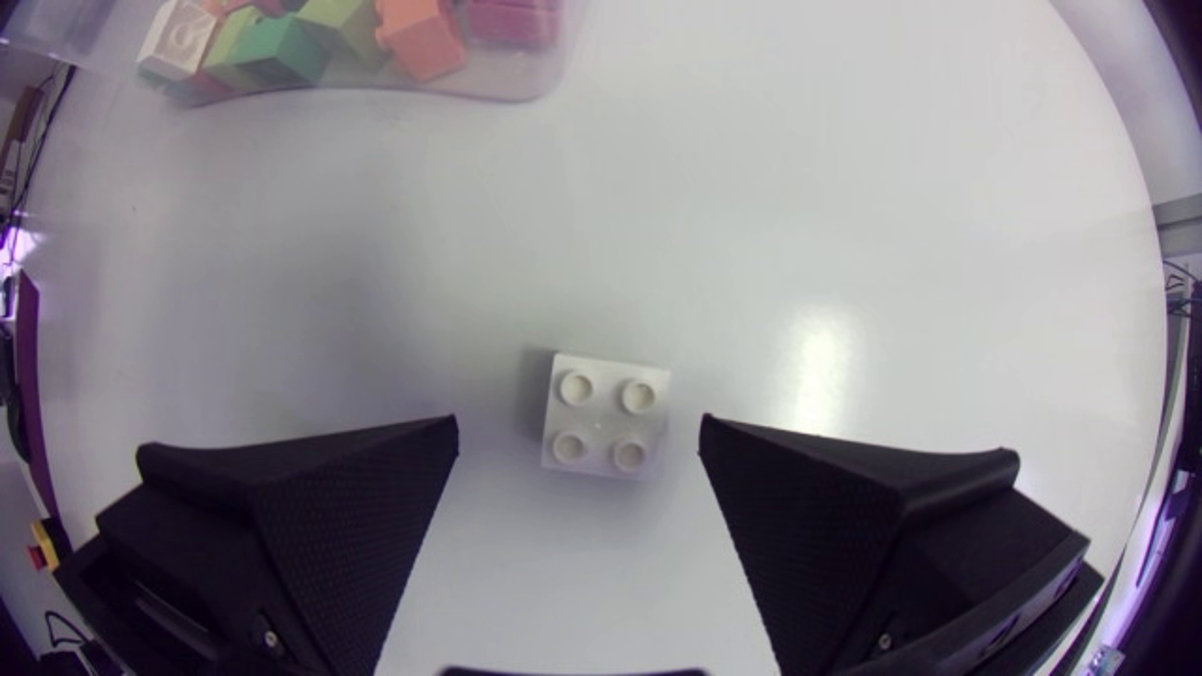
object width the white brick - 3.3 centimetres
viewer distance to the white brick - 11.1 centimetres
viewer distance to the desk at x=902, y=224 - 12.8 centimetres
